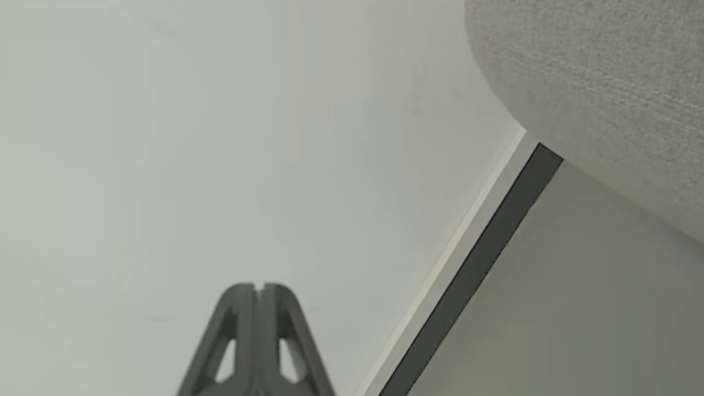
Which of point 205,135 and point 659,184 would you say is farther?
point 205,135

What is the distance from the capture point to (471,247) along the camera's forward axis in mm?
787

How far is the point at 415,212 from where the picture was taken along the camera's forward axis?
764 millimetres

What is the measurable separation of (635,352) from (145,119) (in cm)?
53.7

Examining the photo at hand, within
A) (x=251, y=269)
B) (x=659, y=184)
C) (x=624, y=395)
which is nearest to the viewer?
(x=659, y=184)

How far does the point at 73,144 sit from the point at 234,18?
211 millimetres

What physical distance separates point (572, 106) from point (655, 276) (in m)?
0.37

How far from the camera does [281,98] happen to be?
66.2cm

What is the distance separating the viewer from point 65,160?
0.62 meters

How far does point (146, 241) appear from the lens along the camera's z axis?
68.3 centimetres

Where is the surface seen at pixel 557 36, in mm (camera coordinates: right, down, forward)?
(97, -77, 320)

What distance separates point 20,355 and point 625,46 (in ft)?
2.35

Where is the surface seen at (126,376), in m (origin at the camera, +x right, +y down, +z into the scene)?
(-0.293, 0.230, 0.748)

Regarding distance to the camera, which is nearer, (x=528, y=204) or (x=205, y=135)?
(x=205, y=135)

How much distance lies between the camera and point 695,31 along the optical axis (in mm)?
239

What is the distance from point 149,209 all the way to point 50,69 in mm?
177

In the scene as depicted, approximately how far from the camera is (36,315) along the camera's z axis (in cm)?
68.1

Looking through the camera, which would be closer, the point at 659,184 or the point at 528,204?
the point at 659,184

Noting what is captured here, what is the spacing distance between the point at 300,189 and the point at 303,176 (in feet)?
0.05

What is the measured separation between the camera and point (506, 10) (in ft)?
1.20

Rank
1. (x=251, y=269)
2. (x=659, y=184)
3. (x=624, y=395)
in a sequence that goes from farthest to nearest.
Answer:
1. (x=251, y=269)
2. (x=624, y=395)
3. (x=659, y=184)

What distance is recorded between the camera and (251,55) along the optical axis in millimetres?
636

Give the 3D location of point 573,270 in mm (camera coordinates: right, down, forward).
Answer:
(242, 81, 711)
